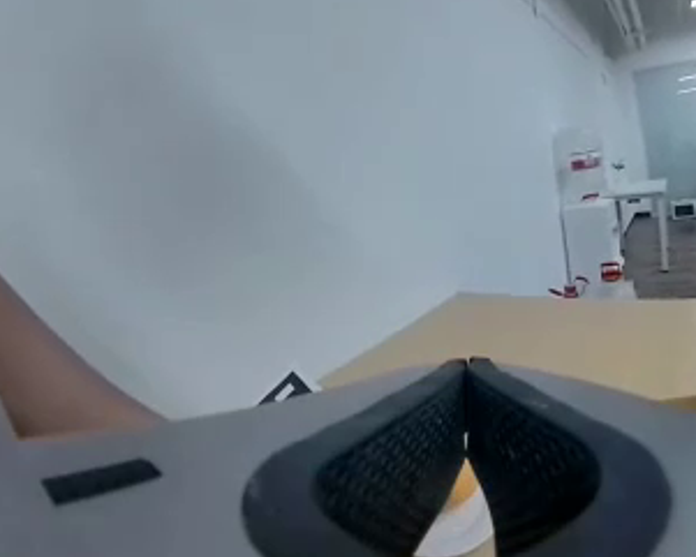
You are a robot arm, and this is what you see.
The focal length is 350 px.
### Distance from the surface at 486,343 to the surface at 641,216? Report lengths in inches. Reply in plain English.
distance from the surface at 641,216 to the surface at 486,343 is roughly 192.4in

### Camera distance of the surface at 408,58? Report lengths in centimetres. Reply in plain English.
In camera coordinates, the surface at 408,58 has a depth of 85.3cm.

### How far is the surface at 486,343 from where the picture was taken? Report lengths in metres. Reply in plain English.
Relative to the camera, the surface at 486,343 sits at a depth of 0.745m.

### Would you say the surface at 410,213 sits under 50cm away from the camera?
no

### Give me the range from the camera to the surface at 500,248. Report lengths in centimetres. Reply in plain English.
The surface at 500,248 appears at a camera distance of 124.2cm.

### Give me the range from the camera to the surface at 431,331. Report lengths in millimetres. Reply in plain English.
From the viewpoint of this photo, the surface at 431,331 is 871mm away.

